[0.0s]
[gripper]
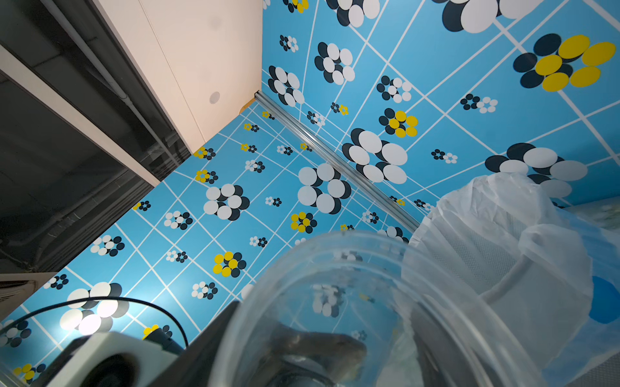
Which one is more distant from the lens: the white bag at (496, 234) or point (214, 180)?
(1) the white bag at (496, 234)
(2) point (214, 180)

2

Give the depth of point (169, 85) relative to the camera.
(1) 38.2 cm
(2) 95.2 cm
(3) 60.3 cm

3

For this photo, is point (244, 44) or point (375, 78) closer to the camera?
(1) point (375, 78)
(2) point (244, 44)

1

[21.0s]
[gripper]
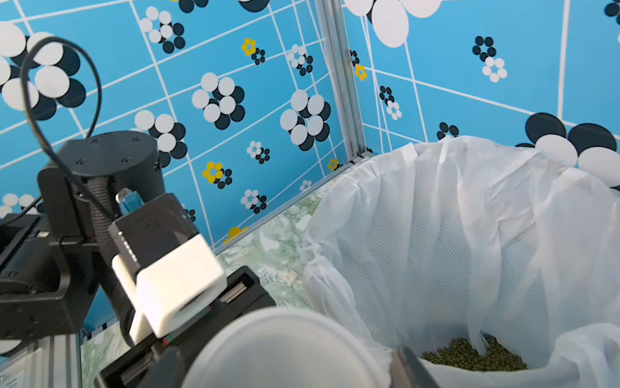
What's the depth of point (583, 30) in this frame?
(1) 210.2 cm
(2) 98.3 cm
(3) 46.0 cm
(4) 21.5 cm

3

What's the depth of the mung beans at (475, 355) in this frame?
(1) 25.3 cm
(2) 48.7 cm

2

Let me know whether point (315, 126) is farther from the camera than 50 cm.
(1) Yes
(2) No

1

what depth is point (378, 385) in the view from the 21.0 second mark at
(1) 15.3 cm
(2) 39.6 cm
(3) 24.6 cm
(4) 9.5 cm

4

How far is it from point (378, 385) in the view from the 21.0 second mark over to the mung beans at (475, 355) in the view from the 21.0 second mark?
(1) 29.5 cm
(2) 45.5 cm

2

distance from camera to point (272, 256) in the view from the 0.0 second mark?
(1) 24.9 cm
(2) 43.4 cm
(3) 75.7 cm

3

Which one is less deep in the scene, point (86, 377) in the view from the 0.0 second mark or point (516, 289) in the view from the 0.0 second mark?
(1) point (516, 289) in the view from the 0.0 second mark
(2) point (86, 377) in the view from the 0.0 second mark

2

